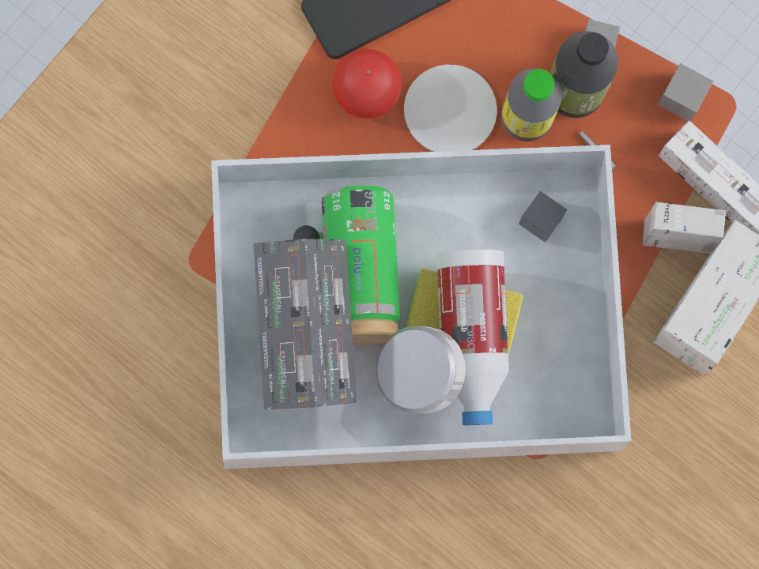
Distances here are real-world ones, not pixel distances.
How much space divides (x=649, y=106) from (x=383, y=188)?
304 millimetres

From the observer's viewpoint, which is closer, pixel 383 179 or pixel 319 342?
pixel 319 342

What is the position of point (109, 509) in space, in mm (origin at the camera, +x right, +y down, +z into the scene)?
(-269, 224, 2480)

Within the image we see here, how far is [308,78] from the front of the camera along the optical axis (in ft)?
8.447

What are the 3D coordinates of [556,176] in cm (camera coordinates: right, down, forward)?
(18.3, -11.1, 256.2)

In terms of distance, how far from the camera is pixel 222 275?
2.522 m

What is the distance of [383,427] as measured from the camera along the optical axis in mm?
2503

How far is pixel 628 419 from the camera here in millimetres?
2442

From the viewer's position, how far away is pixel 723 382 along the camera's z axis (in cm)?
253.0

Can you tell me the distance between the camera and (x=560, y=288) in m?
2.538

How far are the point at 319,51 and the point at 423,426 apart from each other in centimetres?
40.7

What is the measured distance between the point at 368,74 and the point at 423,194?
0.139 metres

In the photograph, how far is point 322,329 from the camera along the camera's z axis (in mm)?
2400

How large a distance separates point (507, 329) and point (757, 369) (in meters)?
0.262

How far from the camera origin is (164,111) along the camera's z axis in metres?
2.563
